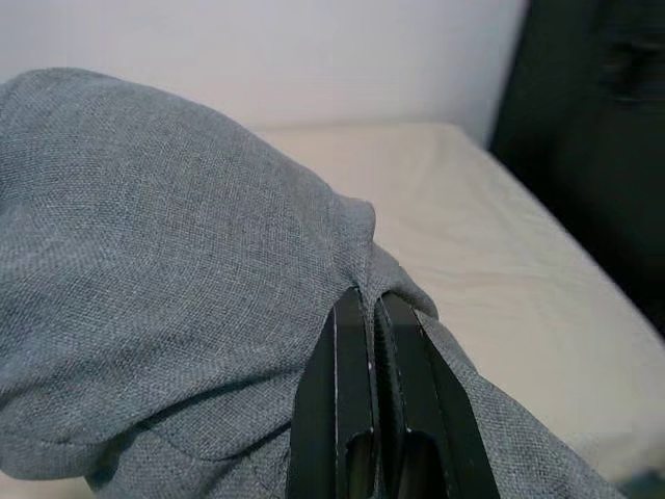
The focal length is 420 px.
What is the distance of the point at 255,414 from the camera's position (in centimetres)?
9.8

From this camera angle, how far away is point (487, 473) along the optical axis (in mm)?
64

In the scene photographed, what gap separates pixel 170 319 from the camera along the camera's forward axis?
0.324 feet

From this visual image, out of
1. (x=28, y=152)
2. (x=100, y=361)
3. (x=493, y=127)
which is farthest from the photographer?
(x=493, y=127)

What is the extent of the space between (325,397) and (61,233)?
0.080 metres

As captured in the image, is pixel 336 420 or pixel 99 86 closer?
pixel 336 420

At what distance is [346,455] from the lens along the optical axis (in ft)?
0.215

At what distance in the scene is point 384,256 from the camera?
0.127 metres

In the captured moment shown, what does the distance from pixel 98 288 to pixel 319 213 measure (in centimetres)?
6.6

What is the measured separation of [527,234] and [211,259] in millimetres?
781

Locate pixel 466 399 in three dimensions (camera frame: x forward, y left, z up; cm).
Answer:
(7.6, -2.4, -2.8)

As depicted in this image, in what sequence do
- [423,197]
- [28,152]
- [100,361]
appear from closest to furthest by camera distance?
[100,361]
[28,152]
[423,197]

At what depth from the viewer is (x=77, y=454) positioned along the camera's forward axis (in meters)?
0.099

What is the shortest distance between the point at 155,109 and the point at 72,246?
0.053 m

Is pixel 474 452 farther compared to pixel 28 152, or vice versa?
pixel 28 152

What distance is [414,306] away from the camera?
0.121m

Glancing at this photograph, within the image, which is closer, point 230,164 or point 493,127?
point 230,164

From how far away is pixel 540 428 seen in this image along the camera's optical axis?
9.9 centimetres

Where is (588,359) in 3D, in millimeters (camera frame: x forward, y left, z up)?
(577, -355, -157)

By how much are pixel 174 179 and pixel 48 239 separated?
1.36 inches

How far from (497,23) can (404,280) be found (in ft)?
3.485

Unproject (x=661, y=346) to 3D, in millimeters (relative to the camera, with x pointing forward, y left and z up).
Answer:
(594, -468, -143)

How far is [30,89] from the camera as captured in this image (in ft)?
0.439
